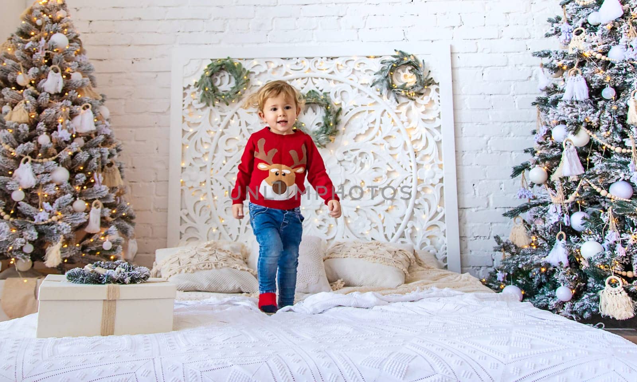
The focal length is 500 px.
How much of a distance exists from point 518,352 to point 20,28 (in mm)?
2746

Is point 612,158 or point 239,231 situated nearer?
point 612,158

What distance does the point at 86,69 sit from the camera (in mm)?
2688

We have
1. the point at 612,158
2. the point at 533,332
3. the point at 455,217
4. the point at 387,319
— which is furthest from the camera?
the point at 455,217

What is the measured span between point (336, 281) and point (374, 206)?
0.75m

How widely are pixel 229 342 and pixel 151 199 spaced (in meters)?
2.16

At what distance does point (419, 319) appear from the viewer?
143 cm

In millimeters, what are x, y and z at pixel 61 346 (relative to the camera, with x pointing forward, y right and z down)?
(1068, -550, 333)

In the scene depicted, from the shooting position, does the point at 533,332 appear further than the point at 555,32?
No

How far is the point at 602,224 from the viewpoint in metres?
2.27

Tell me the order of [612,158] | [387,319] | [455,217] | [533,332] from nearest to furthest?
[533,332], [387,319], [612,158], [455,217]

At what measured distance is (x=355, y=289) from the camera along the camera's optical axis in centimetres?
220

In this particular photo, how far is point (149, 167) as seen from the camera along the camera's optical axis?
3125 mm

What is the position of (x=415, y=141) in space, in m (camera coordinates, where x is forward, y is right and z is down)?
(3.11, 0.61, -0.31)

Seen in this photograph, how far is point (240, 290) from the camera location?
2295 millimetres

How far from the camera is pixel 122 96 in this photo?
317 cm

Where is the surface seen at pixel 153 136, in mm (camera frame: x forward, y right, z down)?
(3143, -1040, -346)

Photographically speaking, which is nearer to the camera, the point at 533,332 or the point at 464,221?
the point at 533,332

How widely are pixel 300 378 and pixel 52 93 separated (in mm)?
2210

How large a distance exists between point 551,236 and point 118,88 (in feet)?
8.81

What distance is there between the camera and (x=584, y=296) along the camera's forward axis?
229 centimetres

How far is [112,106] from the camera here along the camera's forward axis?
3.17 m

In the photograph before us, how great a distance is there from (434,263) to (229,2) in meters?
2.08
